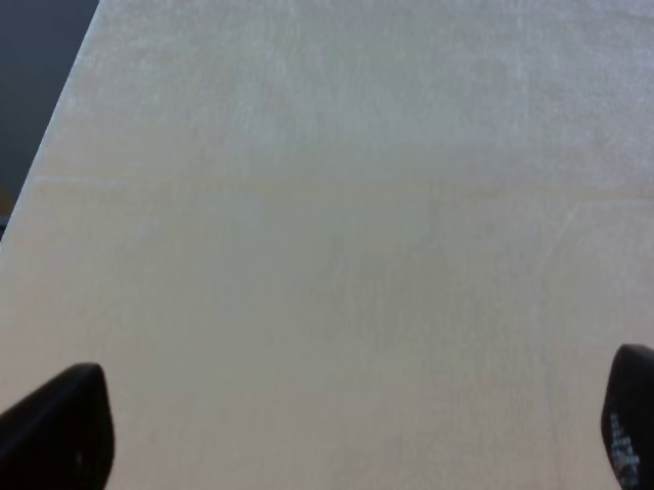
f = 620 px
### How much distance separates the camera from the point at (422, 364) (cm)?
The estimated depth of the point at (422, 364) from the camera is 35.8 centimetres.

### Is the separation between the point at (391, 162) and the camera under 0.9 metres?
yes

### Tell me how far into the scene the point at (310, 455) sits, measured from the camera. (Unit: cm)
The estimated depth of the point at (310, 455) from the camera is 32.9 centimetres.

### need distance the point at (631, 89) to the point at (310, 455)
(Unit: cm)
Between the point at (631, 89) and the point at (310, 455), the distance is 36.7 centimetres.

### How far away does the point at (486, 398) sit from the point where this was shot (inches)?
The point at (486, 398) is at a depth of 13.5 inches.

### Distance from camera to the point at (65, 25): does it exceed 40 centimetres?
yes

